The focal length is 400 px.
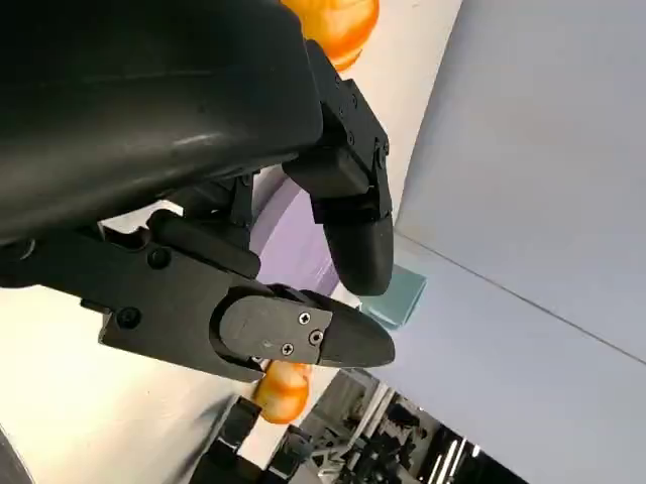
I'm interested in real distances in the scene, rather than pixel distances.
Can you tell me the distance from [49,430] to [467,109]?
0.517 meters

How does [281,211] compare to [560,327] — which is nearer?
[281,211]

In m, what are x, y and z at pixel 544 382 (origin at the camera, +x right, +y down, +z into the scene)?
(0.352, 0.228, 0.642)

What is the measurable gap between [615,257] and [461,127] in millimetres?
252

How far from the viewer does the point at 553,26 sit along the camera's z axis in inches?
16.25

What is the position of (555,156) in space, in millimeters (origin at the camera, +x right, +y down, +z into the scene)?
(272, -105, 473)

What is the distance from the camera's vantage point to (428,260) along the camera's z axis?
66.8 cm

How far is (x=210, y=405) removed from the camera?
35.3cm

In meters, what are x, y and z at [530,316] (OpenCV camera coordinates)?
(0.307, 0.111, 0.601)

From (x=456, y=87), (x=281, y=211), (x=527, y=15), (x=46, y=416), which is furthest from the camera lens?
(x=456, y=87)

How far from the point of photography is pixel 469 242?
60.5 centimetres

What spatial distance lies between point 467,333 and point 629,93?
0.429 metres

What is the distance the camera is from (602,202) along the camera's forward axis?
46.8 cm

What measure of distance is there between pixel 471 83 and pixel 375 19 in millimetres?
329

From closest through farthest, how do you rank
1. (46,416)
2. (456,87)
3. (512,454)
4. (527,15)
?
1. (46,416)
2. (527,15)
3. (456,87)
4. (512,454)

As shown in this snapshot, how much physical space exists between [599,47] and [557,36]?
0.136 feet

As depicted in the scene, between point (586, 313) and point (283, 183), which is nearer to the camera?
point (283, 183)

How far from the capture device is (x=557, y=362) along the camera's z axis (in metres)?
0.609

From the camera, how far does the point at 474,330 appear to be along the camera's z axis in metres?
0.677

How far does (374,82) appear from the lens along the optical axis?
0.341 m

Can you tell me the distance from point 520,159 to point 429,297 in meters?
0.295

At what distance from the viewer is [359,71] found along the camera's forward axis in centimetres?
30.6

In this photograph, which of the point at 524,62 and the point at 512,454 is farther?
the point at 512,454
